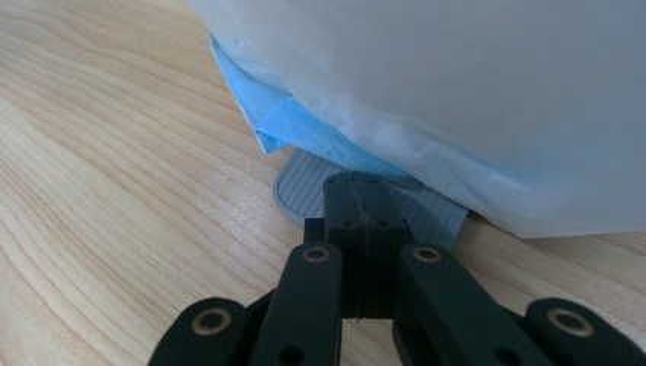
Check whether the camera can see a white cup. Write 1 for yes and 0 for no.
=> 0
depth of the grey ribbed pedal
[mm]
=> 126mm.
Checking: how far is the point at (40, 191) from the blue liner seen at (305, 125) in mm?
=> 138mm.
